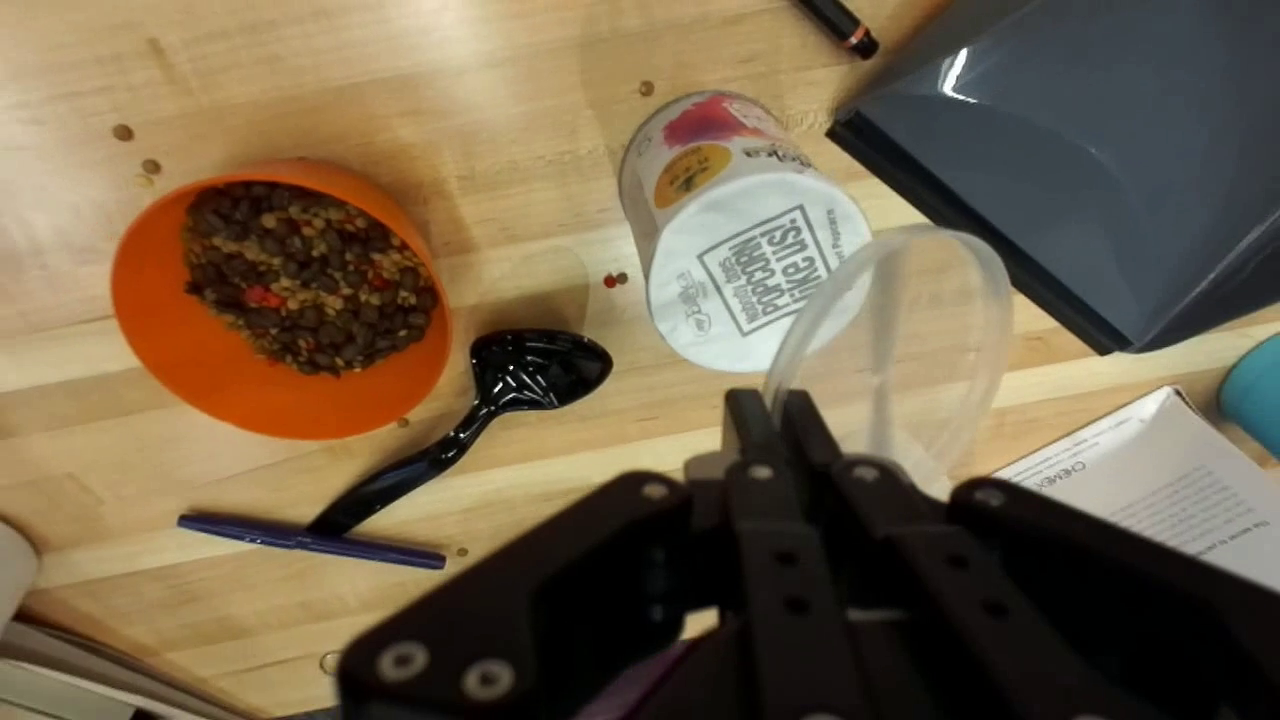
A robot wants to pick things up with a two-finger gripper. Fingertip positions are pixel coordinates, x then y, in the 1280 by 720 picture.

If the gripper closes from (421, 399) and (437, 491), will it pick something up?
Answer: Yes

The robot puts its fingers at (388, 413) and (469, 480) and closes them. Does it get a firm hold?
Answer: Yes

